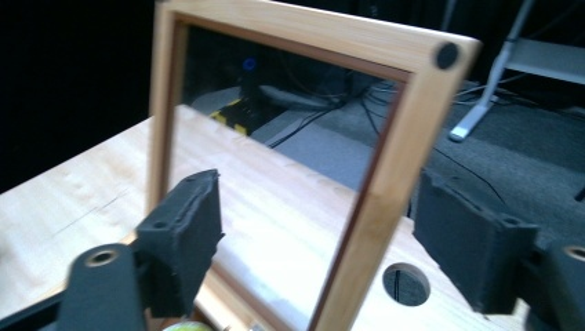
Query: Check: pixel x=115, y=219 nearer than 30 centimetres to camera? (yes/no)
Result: No
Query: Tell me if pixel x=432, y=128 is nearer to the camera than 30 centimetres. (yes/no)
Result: Yes
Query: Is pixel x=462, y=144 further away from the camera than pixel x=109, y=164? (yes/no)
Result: Yes
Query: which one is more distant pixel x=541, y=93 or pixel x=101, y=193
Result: Pixel x=541, y=93
